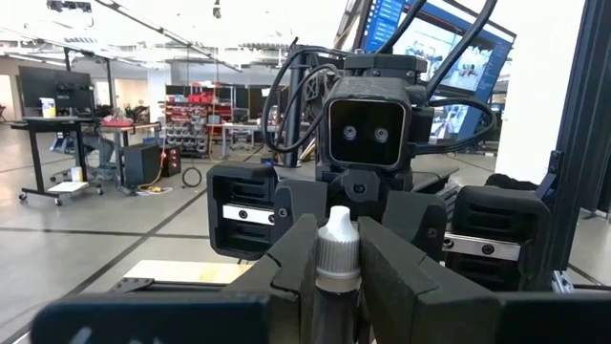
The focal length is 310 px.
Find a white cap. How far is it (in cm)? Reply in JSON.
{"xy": [338, 268], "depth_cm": 9.4}
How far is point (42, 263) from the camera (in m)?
2.240
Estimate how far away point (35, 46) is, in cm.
487.6
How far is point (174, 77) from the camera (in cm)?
530.5
